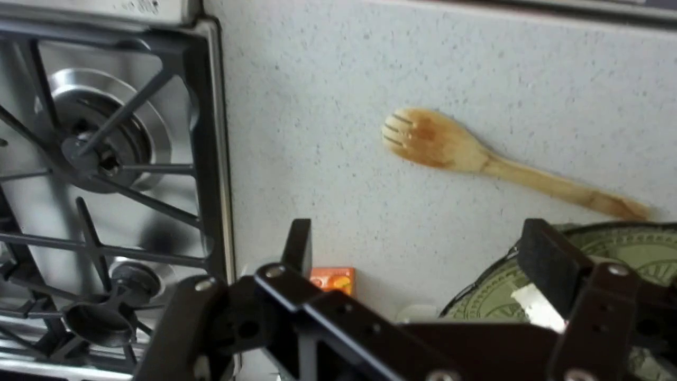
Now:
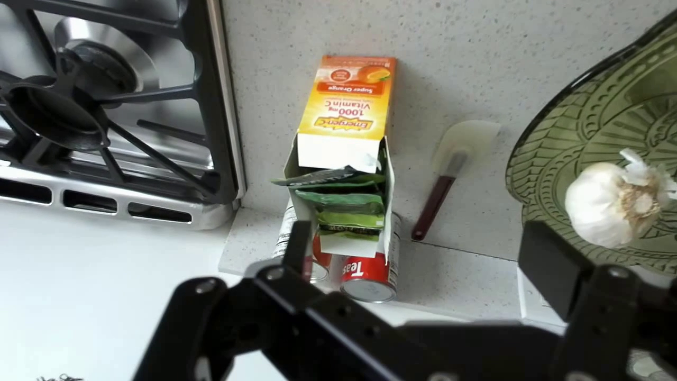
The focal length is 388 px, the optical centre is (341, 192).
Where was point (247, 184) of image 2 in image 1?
[241, 360]
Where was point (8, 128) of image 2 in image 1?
[44, 328]
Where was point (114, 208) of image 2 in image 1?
out of view
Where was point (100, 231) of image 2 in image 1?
out of view
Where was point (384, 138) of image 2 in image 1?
hidden
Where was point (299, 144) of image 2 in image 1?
hidden
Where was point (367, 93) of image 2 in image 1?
hidden
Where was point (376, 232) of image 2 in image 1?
out of view
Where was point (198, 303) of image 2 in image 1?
on the gripper
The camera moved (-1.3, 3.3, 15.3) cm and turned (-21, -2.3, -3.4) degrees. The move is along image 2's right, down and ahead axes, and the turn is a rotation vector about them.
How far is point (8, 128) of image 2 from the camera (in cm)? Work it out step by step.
Same point in image 1: (44, 328)
Lens distortion: small
Corrected for the turn = (44, 328) rotated by (21, 2.3, 3.4) degrees = (78, 163)
Shift in x = 78 - 8 = 70 px
Pixels from centre = 78 - 341 = -263 px
Depth = (focal length * move right - pixels from centre * move ahead) / shift = (388 * (-1.3) - (-263) * 15.3) / 70 = (-504.4 - (-4023.9)) / 70 = 3519.5 / 70 = 50.3 cm
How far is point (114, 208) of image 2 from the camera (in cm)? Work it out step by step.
Same point in image 1: out of view, so can't triangulate
Estimated depth: about 53.9 cm
